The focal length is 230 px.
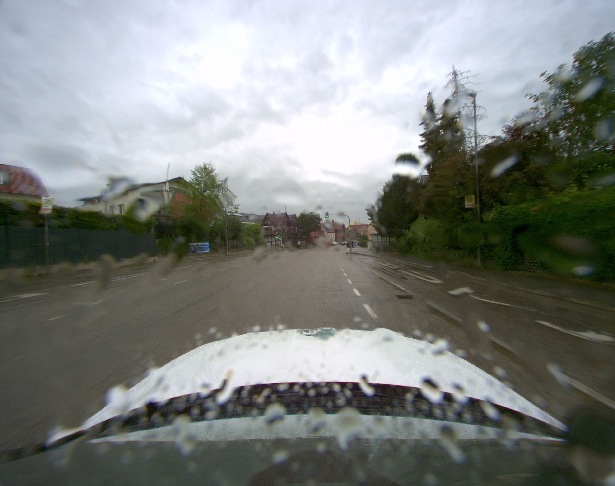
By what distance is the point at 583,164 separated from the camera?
28.7ft

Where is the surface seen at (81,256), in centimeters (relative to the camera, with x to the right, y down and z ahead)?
(-1149, 74, 1146)

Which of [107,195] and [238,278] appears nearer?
[238,278]

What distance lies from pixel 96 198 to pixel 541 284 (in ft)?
151

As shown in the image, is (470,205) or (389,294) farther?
(470,205)

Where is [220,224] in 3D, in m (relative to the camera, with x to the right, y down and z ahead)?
(-9.81, -1.78, 24.75)

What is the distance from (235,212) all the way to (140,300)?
70.3ft

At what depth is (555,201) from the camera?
23.7ft

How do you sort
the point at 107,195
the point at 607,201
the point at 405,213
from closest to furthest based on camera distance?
1. the point at 607,201
2. the point at 405,213
3. the point at 107,195

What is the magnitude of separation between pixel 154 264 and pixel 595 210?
1964 centimetres

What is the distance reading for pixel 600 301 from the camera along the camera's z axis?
4.97 metres

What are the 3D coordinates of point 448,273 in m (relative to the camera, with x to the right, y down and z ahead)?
(6.17, 1.41, 10.37)

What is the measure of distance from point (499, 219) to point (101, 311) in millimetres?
13469

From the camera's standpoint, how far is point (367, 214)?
25.2m

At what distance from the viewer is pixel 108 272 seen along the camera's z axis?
10.8m

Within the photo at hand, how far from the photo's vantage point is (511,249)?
9215 millimetres

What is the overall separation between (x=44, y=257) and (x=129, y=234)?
4.54m

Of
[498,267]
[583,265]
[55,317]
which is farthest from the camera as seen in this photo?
[498,267]

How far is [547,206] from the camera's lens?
7602 mm

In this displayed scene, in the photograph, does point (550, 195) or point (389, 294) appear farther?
point (550, 195)

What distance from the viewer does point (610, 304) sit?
473cm

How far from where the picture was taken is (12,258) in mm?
8954

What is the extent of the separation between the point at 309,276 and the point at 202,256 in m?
14.6
